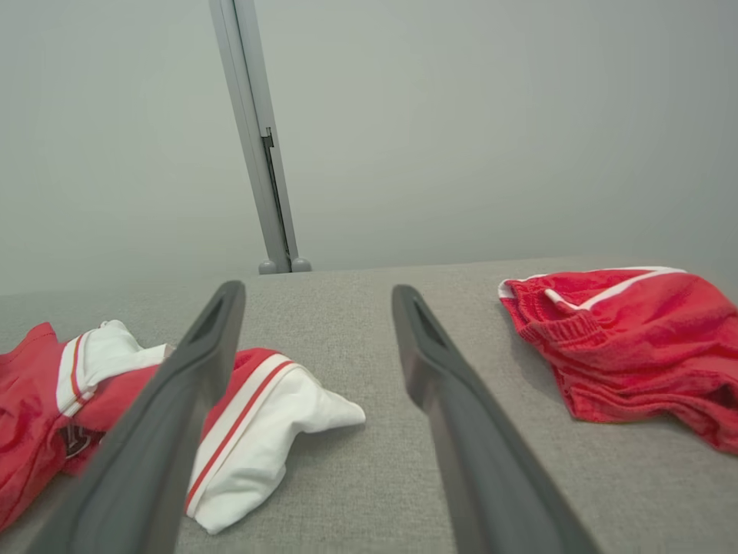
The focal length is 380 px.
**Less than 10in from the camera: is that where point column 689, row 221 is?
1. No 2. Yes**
1. No

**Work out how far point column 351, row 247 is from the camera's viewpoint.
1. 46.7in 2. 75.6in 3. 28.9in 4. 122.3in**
3. 28.9in

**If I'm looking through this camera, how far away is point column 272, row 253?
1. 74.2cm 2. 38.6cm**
1. 74.2cm

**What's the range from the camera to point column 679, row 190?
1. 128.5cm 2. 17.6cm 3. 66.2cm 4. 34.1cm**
3. 66.2cm

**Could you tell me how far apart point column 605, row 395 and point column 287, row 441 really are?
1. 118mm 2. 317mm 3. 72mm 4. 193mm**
4. 193mm

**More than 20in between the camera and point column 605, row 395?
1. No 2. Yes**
1. No

